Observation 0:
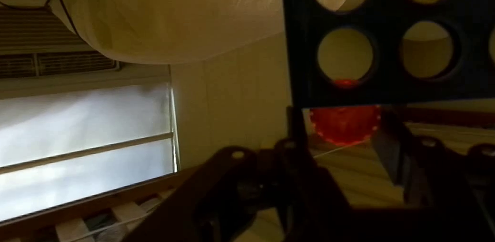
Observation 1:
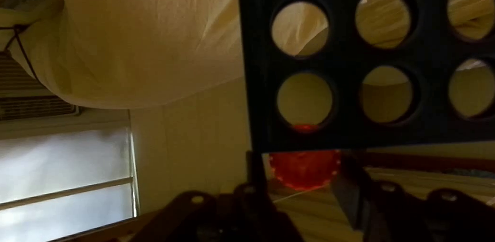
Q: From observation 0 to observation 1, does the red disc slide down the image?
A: Yes
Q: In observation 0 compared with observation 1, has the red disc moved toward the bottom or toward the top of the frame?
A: Toward the top
